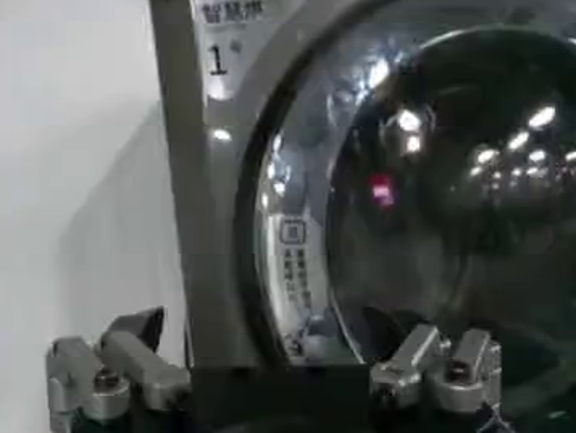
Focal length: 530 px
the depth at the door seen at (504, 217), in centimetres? It's roughly 65.6 cm from the lens.
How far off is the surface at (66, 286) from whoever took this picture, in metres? Estimated at 1.091 m.
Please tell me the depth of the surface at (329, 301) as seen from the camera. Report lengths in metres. 0.556 m from the camera.
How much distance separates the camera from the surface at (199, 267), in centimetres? Around 54.3 cm.
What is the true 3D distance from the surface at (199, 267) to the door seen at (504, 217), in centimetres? It comes to 36.9 cm.
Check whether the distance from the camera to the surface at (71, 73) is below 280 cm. yes
